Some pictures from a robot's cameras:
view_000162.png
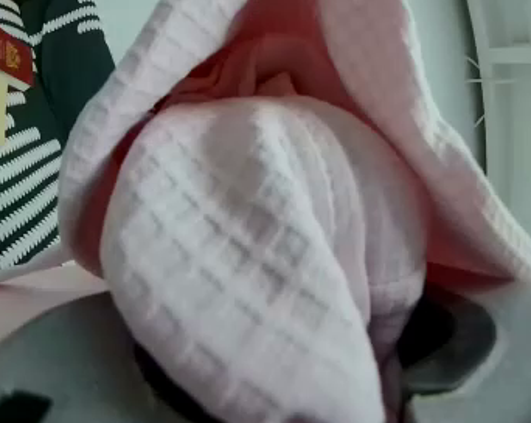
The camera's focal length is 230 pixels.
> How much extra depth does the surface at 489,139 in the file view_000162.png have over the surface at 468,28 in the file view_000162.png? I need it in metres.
approximately 0.341 m
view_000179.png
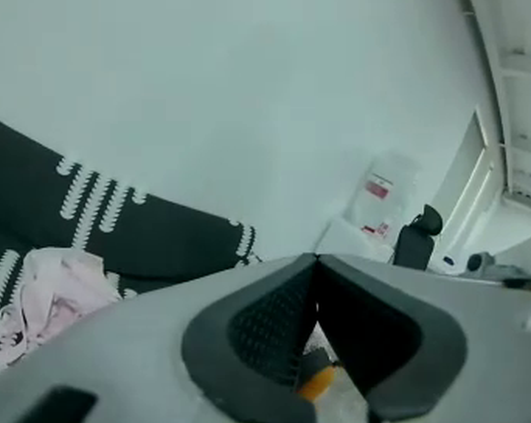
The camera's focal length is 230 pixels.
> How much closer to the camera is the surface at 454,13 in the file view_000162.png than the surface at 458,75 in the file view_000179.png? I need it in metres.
0.458 m
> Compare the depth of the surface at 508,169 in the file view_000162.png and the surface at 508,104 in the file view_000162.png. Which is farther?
the surface at 508,169 in the file view_000162.png
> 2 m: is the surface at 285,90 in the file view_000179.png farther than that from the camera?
no
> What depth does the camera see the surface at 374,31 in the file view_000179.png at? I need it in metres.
approximately 0.855 m
